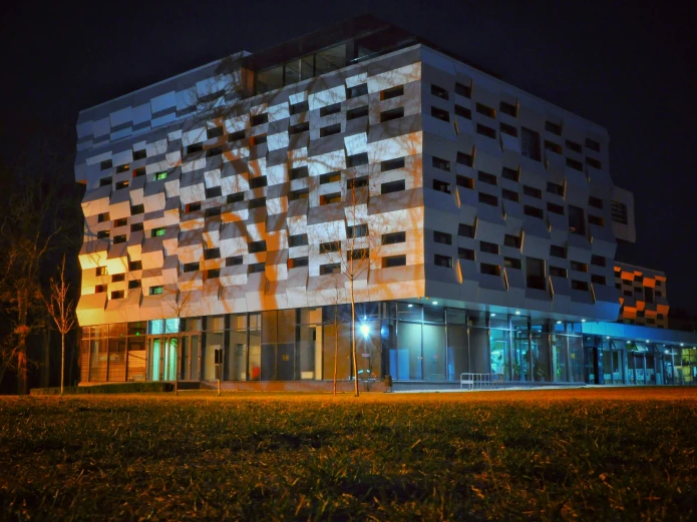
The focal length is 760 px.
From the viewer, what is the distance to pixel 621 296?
234 feet

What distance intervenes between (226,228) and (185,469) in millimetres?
43365

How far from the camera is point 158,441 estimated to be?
28.5 feet

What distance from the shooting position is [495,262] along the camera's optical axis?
146 ft

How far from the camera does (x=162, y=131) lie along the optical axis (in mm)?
54070

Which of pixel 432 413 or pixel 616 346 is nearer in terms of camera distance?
pixel 432 413

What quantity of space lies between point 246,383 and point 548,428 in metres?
38.1

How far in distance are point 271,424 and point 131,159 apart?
158 ft

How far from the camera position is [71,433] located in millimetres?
9915

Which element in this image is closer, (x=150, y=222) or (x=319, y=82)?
(x=319, y=82)

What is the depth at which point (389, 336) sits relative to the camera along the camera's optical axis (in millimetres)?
41472

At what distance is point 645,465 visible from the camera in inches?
257

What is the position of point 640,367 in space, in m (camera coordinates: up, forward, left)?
(-9.10, 65.31, -24.98)

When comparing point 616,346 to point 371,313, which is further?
point 616,346

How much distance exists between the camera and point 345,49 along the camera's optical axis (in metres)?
46.3

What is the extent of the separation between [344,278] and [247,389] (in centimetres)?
1009

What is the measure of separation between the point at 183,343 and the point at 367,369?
16414mm

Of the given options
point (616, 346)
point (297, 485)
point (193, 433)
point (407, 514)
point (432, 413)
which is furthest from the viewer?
point (616, 346)

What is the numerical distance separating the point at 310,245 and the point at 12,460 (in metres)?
37.2

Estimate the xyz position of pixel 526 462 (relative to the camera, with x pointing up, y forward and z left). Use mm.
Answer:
(-1726, 6507, -1519)

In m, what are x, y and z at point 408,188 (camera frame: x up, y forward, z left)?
(3.87, 40.56, -3.22)

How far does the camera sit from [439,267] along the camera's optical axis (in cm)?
4075

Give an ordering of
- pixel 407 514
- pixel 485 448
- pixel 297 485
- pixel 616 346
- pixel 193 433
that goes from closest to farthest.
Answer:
pixel 407 514 → pixel 297 485 → pixel 485 448 → pixel 193 433 → pixel 616 346
